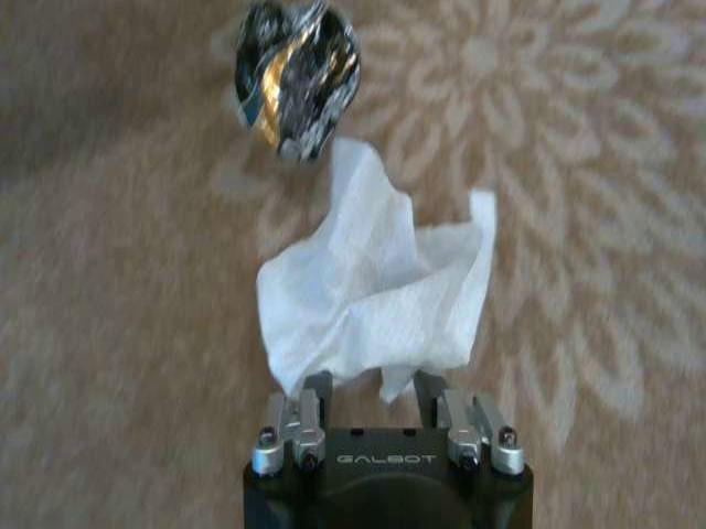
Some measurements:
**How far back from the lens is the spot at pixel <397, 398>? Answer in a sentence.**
Measured from the camera, the spot at pixel <397, 398> is 0.227 metres away.

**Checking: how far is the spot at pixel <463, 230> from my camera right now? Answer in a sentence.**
Seen from the camera, the spot at pixel <463, 230> lies at a depth of 0.247 metres.

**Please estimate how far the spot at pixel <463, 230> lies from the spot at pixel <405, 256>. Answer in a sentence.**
The distance of the spot at pixel <463, 230> from the spot at pixel <405, 256> is about 0.047 metres.

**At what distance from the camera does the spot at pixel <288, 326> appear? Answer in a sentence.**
From where the picture was taken, the spot at pixel <288, 326> is about 0.221 metres away.

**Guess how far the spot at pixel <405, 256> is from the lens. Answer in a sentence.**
The distance from the camera to the spot at pixel <405, 256> is 0.233 metres.

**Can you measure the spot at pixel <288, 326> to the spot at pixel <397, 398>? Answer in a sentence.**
The spot at pixel <397, 398> lies at a distance from the spot at pixel <288, 326> of about 0.077 metres.

